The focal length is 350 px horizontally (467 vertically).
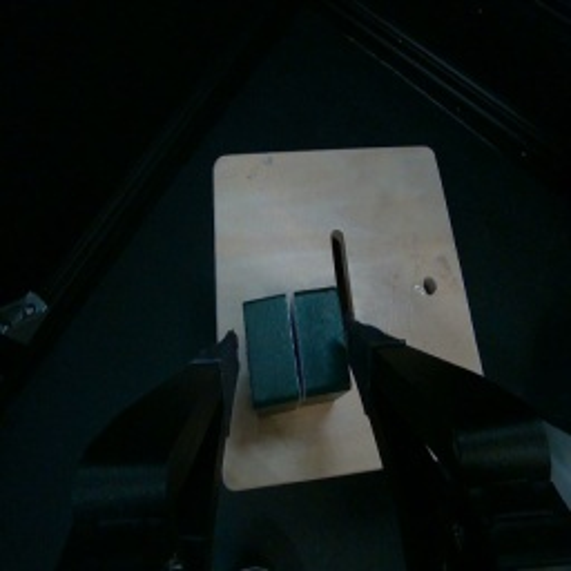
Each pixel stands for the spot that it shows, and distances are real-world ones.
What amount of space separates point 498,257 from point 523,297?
0.035 meters

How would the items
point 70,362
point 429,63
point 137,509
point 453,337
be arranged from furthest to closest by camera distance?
point 429,63, point 70,362, point 453,337, point 137,509

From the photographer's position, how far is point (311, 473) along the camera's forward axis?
16.1 centimetres

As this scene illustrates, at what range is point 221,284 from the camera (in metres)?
0.181

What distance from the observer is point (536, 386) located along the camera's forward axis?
305mm

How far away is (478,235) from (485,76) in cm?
13.4

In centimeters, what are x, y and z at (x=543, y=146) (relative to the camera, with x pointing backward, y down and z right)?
(-35.2, -10.8, 26.1)

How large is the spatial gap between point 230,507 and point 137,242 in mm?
189

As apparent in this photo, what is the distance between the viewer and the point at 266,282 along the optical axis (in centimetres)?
18.3

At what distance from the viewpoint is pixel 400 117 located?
0.365m

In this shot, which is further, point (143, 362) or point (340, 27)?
point (340, 27)

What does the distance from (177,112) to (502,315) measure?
0.335 m

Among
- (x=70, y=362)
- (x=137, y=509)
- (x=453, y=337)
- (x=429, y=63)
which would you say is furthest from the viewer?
(x=429, y=63)

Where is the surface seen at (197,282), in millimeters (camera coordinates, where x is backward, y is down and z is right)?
(-309, -4, -79)

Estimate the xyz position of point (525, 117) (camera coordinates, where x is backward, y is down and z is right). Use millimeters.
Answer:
(-358, -133, 247)

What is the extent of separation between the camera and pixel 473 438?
0.073m

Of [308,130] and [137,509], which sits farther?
[308,130]

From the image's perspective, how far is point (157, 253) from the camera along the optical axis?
1.029 ft

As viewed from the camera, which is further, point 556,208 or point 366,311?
point 556,208

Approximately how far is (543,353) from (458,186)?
0.140 metres

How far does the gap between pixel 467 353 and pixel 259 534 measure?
18.7 cm

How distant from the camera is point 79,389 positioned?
0.282 m

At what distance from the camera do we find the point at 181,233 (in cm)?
32.0
